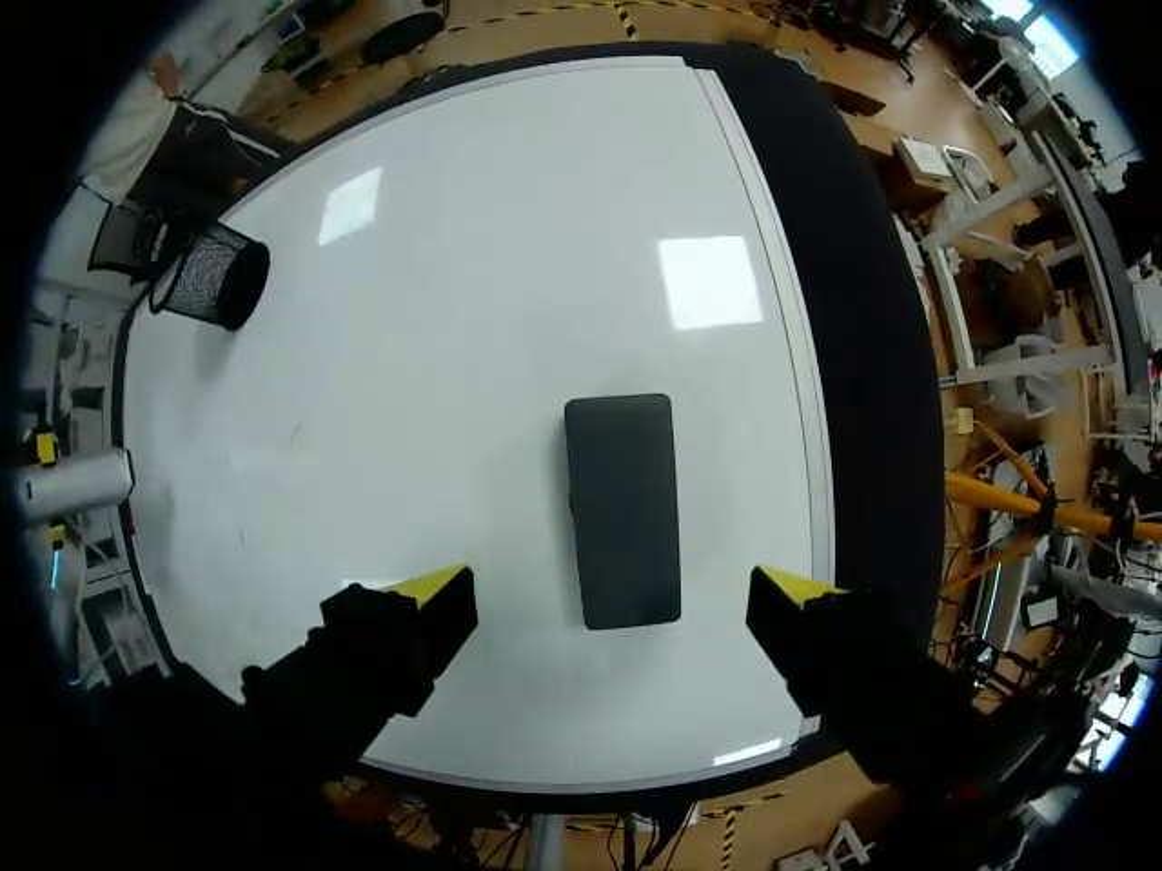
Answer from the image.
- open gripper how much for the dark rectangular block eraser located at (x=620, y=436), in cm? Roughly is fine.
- 5 cm
